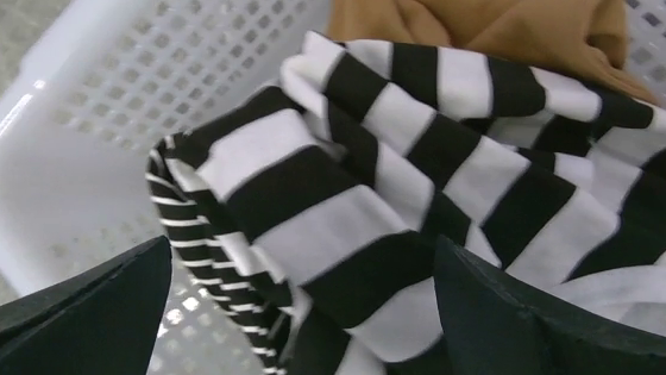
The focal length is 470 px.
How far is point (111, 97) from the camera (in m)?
0.206
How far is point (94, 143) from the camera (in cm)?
21.4
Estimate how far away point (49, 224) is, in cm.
19.6
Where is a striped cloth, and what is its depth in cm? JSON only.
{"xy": [305, 206], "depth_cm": 14.9}
